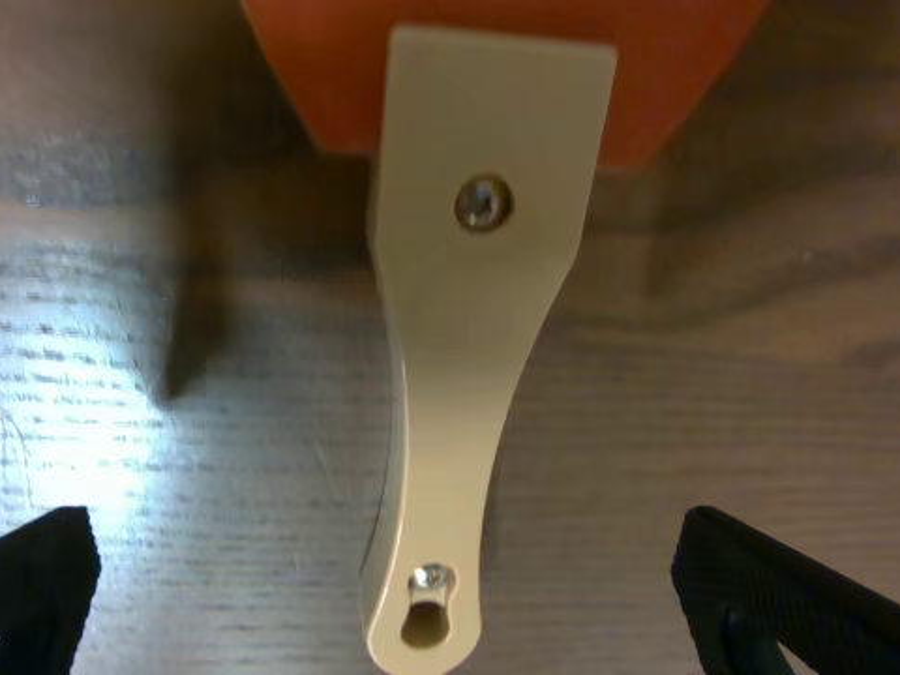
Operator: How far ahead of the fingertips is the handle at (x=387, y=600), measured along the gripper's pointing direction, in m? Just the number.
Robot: 0.018
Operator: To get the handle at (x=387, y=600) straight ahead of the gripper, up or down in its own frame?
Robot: down
